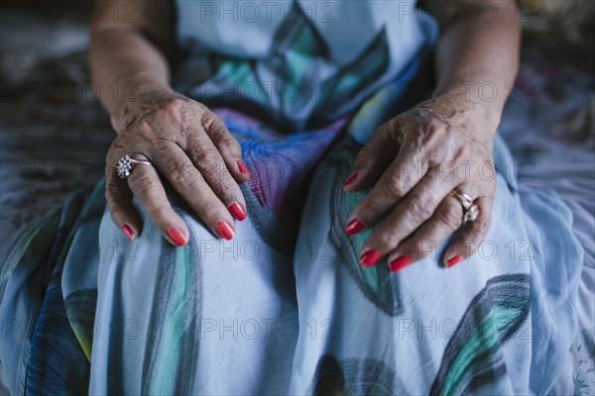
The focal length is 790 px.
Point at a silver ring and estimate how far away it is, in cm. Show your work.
Location: (128, 165)
Endpoints: (116, 169), (147, 160)
Span in pixels = √((147 − 116)² + (169 − 160)²) = 32 px
True span ≈ 3.2 cm
Distance from the camera = focal length × true span / span in pixels = 790 × 3.2 / 32 = 79.0 cm
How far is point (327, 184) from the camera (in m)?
0.831
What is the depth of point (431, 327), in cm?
73.0
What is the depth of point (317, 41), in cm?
96.6
